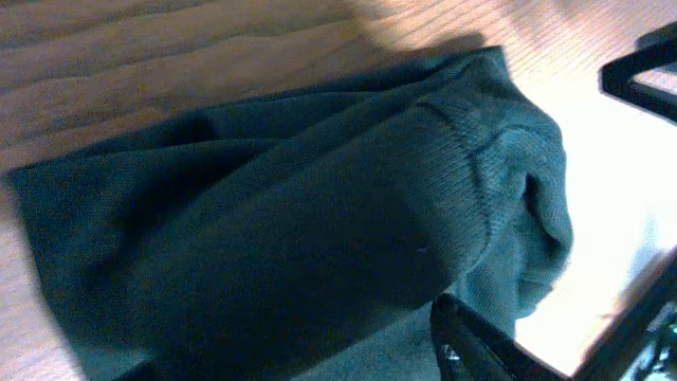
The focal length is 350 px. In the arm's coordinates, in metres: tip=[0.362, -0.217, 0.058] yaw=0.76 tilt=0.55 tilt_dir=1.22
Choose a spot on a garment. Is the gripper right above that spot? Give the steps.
Garment: pixel (250, 231)
Spot straight below the gripper: (266, 236)
Gap right in the picture: about -0.020 m
Gap up in the picture: about 0.021 m
Picture right, in the arm's axes = (cos(yaw), sin(yaw)) = (cos(0.76), sin(0.76)) = (0.725, 0.689)
Picture up, in the arm's axes = (-sin(yaw), cos(yaw)) = (-0.689, 0.725)
Move = gap right * picture right + gap up * picture up = -0.020 * (0.725, 0.689) + 0.021 * (-0.689, 0.725) = (-0.029, 0.001) m
New position = tip + move = (0.362, -0.217) + (-0.029, 0.001) = (0.333, -0.216) m
Length of the move = sqrt((-0.029)^2 + 0.001^2) = 0.029 m
Lined up (within 0.02 m)? 0.029 >= 0.02, so no
